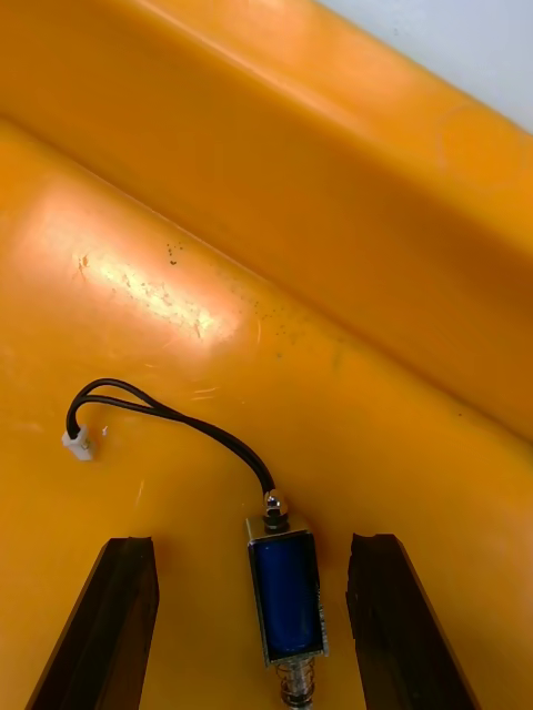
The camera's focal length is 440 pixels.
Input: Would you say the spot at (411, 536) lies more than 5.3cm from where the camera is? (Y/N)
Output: Y.
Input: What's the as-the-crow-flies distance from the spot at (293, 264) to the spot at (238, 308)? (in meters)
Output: 0.024m.
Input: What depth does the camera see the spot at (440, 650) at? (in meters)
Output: 0.071m.
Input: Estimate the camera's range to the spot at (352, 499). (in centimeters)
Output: 11.6cm.
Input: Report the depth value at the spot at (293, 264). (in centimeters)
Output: 10.2cm.
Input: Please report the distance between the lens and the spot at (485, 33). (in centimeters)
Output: 13.6cm.
